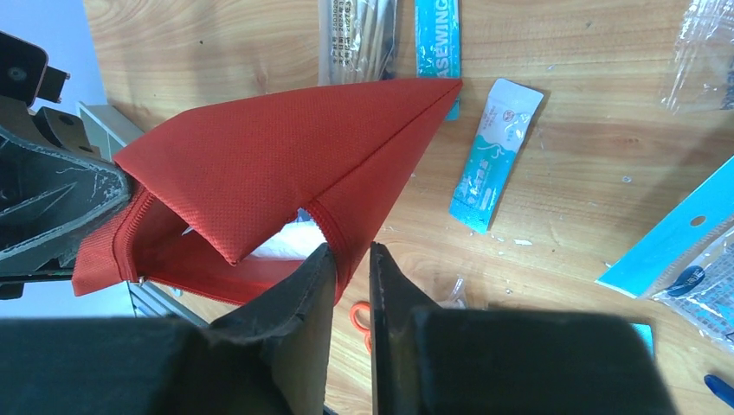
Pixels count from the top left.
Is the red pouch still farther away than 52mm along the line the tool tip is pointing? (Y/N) N
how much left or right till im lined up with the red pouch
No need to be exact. left: 12mm
